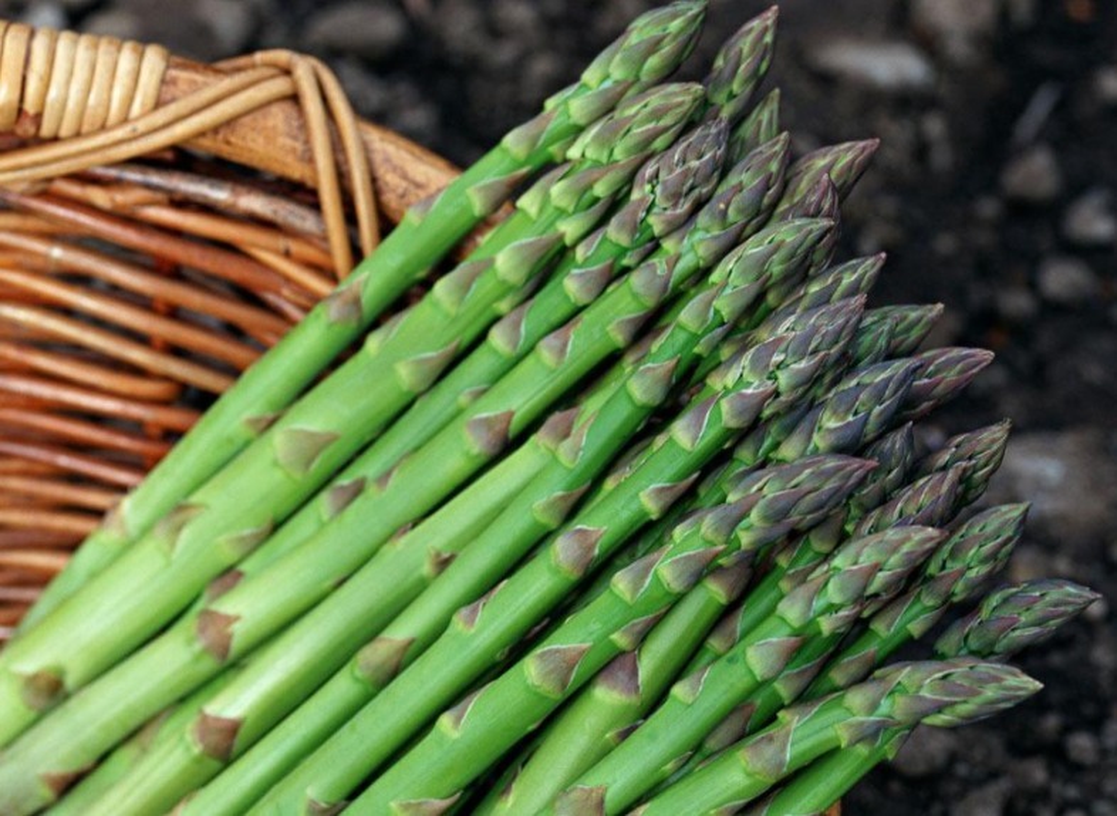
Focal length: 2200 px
- the asparagus spear seen at (532,319) distance from viewpoint: 0.50 m
- the point at (243,448) observed depth: 0.54 m
- straight-line distance the point at (391,266) to the asparagus spear seen at (532,319): 0.04 m
